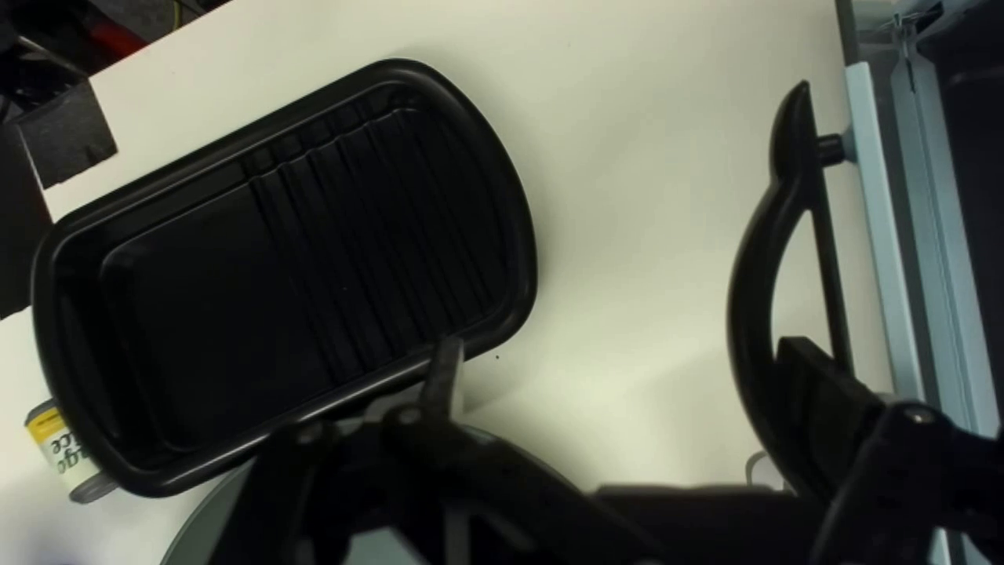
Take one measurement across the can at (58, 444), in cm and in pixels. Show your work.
Real size ~ 5.7 cm
Edge pixels: (32, 409), (98, 498)
Size in the image = sqrt((98 - 32)**2 + (498 - 409)**2) = 111 px
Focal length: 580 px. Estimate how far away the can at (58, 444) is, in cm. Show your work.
Distance = focal length * real size / size in the image = 580 * 5.7 / 111 = 29.8 cm
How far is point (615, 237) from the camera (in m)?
0.301
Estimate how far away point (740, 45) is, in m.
0.301
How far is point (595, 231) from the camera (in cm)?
30.2
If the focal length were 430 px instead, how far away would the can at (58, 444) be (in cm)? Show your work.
Distance = focal length * real size / size in the image = 430 * 5.7 / 111 = 22.1 cm
